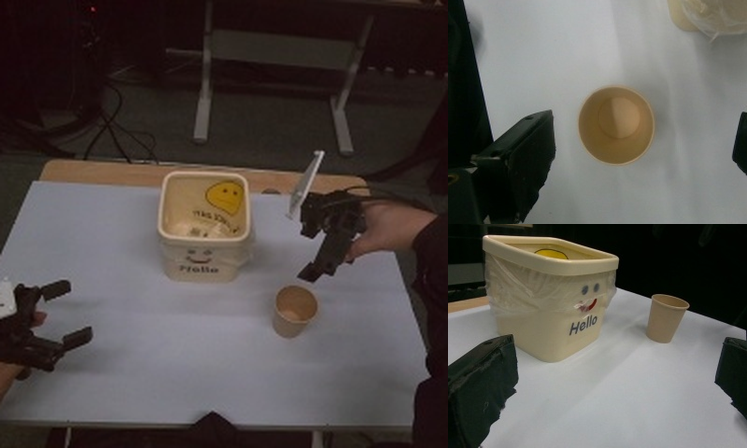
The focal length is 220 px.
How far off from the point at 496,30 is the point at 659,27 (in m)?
0.208

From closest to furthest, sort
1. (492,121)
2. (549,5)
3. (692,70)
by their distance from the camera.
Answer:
(692,70)
(549,5)
(492,121)

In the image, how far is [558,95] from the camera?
0.958ft

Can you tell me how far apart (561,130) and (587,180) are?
0.243 feet

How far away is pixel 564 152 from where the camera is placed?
29.8 cm

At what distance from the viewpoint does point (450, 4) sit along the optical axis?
0.291m

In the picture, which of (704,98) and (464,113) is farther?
(464,113)

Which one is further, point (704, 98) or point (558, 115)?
point (558, 115)

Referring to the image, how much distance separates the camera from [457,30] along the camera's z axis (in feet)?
0.905

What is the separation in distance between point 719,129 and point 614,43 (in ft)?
0.560

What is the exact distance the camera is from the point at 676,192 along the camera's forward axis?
10.97 inches

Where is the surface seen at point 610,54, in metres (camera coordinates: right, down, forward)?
(0.017, -0.073, 0.278)

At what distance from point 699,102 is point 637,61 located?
0.308ft

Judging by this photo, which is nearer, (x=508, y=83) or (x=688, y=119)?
(x=688, y=119)

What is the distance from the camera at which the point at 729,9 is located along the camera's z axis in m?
0.153

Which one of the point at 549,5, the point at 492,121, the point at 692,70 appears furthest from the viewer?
the point at 492,121

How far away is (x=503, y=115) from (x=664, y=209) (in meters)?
0.247

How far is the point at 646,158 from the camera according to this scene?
281 mm

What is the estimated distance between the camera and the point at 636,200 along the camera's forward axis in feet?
0.945

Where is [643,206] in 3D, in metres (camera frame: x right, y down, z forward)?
(0.062, 0.125, 0.287)

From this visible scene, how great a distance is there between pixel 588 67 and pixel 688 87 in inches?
5.09

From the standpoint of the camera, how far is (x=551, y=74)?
0.955ft

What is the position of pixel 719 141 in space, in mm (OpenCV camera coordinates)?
(155, 38, 265)
